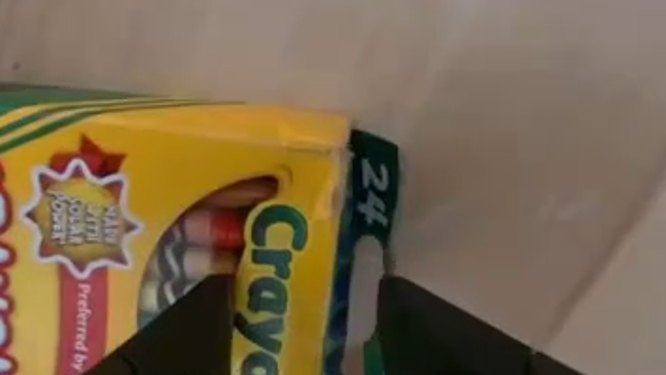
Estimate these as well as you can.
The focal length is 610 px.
1. Quick one: depth of point (49, 107)?
[a] 155 millimetres [b] 59 millimetres [c] 95 millimetres
[c] 95 millimetres
2. Between point (650, 359) and point (60, 340), which is at greater depth?
[a] point (650, 359) [b] point (60, 340)
[a] point (650, 359)
3. Work out how far point (220, 267) is from the camera's viewpoint.
[a] 407 millimetres [b] 50 millimetres [c] 202 millimetres [d] 100 millimetres
[d] 100 millimetres
4. How far does point (32, 216) lie from the point of view of this shot?
[a] 98 millimetres [b] 167 millimetres
[a] 98 millimetres
5. Give me the range from the camera to point (567, 85).
[a] 64 millimetres [b] 35 millimetres [c] 117 millimetres [d] 211 millimetres
[c] 117 millimetres
